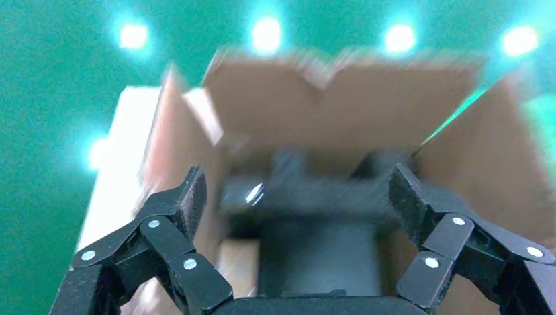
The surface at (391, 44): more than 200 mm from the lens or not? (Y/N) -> Y
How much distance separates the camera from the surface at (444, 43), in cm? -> 48.7 cm
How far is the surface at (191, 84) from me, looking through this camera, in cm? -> 45.2 cm
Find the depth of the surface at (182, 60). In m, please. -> 0.463 m
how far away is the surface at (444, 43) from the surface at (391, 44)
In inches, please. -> 3.6 in
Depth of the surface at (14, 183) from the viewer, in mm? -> 397 mm
